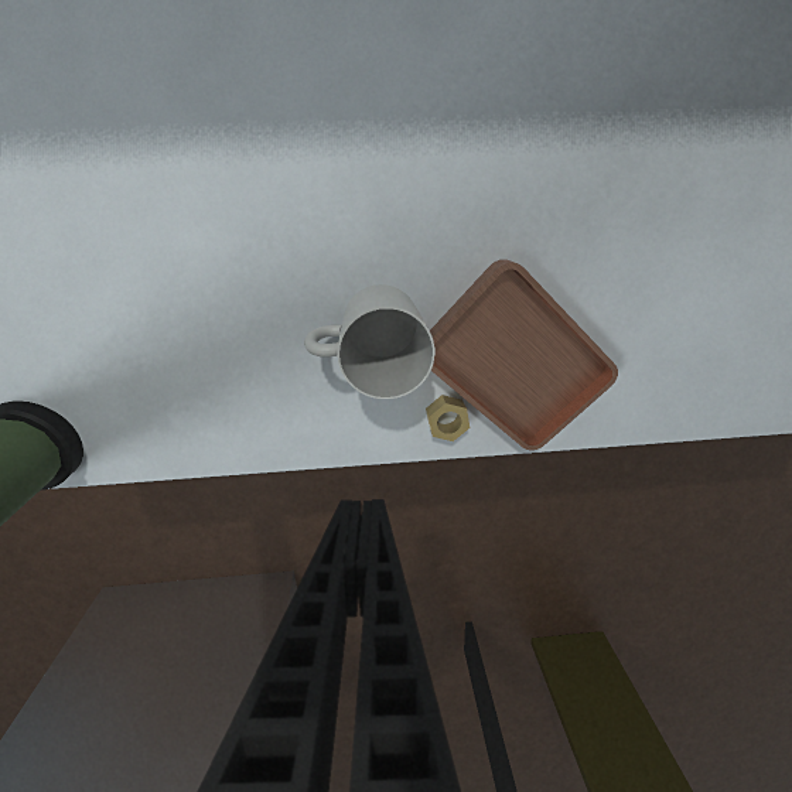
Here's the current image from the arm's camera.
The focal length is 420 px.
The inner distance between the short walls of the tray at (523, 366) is 16 cm.
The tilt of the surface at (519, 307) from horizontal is 0 deg.
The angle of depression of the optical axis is 65 deg.
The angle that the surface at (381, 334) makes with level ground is 0 deg.
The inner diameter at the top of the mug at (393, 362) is 7 cm.
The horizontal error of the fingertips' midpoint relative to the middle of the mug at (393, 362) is 2 cm.
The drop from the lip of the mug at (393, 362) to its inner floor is 9 cm.
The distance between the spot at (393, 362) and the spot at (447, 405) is 7 cm.
